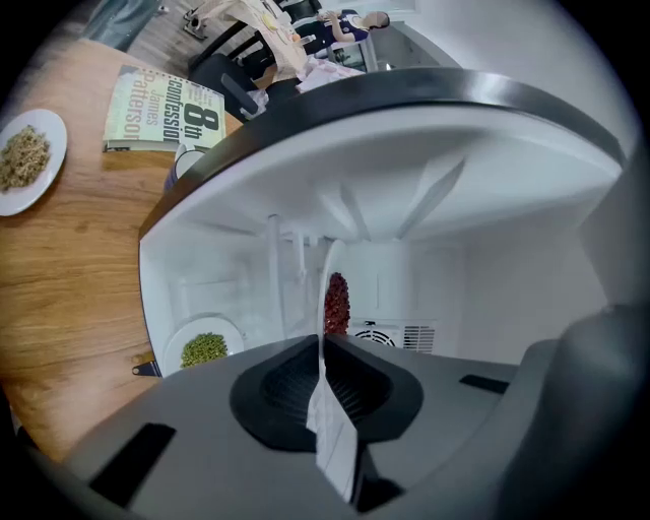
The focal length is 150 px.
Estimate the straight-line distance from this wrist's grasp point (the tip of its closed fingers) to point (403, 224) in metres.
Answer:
0.100

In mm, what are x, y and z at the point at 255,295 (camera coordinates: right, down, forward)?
(-138, 75, 306)

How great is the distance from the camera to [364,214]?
90 millimetres

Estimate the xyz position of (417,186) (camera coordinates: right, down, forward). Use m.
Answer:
(0.040, -0.030, 0.053)

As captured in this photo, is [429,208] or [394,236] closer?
[429,208]

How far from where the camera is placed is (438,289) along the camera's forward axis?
0.186m

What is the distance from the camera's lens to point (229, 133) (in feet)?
0.899

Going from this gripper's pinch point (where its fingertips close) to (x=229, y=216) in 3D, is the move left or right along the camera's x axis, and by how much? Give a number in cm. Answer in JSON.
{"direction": "left", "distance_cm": 6.1}

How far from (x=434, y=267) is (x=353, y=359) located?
190 mm

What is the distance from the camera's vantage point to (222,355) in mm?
218

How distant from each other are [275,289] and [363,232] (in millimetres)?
98

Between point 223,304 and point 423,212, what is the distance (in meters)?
0.318

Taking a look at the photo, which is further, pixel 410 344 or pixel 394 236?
pixel 410 344

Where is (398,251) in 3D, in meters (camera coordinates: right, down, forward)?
(0.112, -0.012, 0.207)

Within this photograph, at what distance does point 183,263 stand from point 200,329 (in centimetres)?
10.8

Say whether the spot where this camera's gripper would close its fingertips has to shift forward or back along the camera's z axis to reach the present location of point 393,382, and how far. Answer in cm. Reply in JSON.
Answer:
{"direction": "back", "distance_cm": 6.4}

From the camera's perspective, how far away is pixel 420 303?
19.6 centimetres

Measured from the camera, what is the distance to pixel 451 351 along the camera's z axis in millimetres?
172

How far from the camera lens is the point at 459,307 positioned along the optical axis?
0.171 meters

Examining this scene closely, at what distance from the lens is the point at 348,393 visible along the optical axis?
0.073 meters

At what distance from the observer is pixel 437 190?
53mm

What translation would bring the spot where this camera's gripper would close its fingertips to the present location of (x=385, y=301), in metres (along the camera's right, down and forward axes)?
(0.089, 0.009, 0.106)

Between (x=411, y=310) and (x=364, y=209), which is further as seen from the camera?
(x=411, y=310)

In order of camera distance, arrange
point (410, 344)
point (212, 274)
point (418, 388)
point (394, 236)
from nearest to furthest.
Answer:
point (418, 388) → point (394, 236) → point (410, 344) → point (212, 274)

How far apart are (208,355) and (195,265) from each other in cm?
15.1

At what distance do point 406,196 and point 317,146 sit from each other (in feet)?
0.156

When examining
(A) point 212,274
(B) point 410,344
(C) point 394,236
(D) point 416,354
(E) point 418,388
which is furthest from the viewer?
(A) point 212,274
